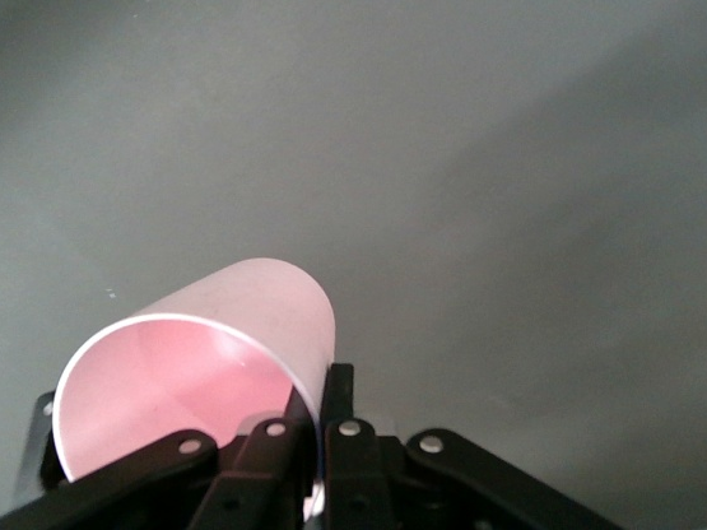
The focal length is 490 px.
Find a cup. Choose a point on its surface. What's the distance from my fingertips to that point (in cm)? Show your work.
Where the fingertips would meet: pixel (314, 405), depth ≈ 16.4 cm
Cup: pixel (212, 350), depth ≈ 19.6 cm
Forward = object depth − fingertip depth = 19.6 − 16.4 = 3.2 cm
Right of the fingertips ≈ -4.3 cm
Down from the fingertips ≈ -1.0 cm
Total distance = √(forward² + right² + down²) = √(3.2² + (-4.3)² + (-1.0)²) = 5.5 cm
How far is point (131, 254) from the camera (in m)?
0.628
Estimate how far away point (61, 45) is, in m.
0.531
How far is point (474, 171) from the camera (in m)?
0.532
